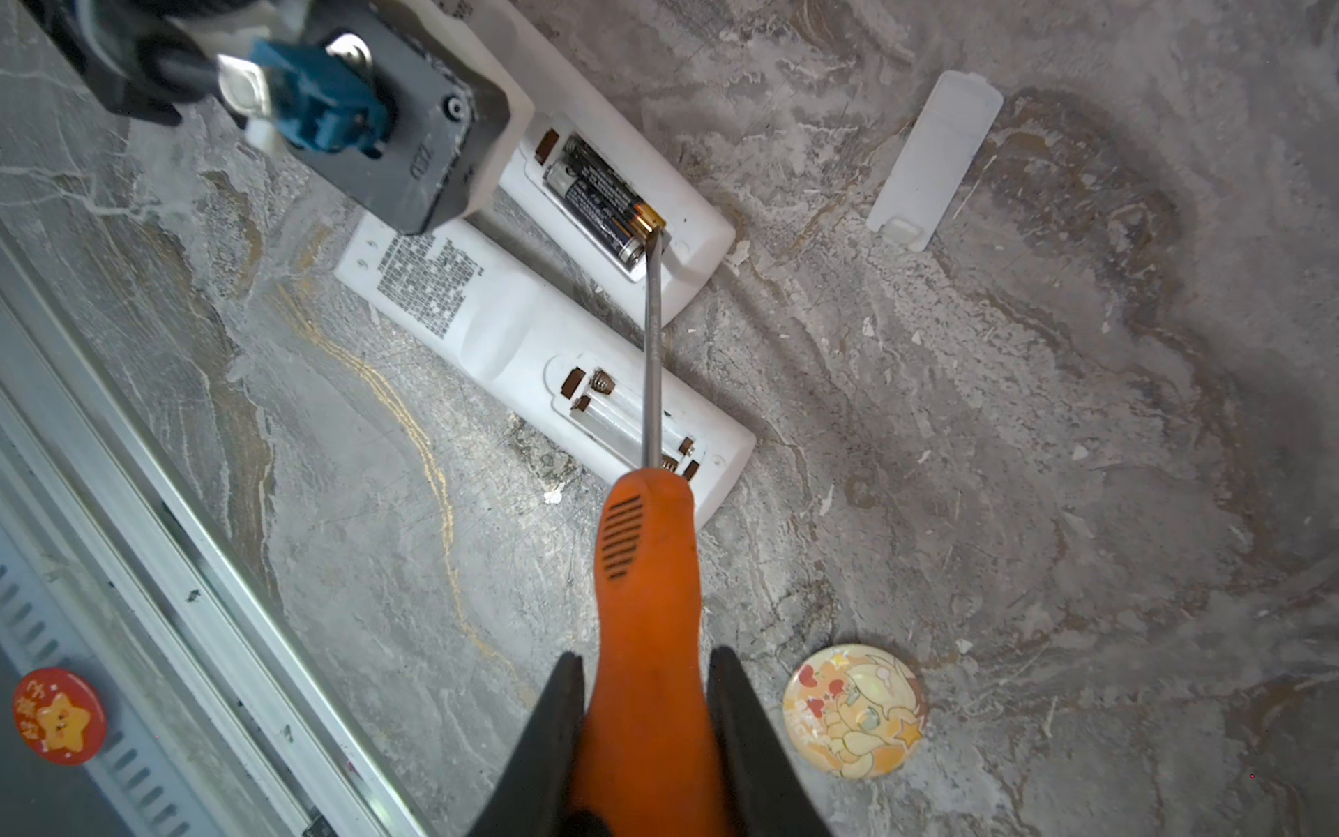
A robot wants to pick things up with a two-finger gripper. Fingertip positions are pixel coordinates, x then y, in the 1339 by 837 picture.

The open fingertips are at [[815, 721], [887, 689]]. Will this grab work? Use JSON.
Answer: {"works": false, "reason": "too_narrow"}

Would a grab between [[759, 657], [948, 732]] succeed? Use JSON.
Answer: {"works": true}

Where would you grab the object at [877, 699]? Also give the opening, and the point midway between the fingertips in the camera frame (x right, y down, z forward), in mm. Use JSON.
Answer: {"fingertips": [[769, 742], [937, 666]], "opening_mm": 77, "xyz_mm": [92, 118, 200]}

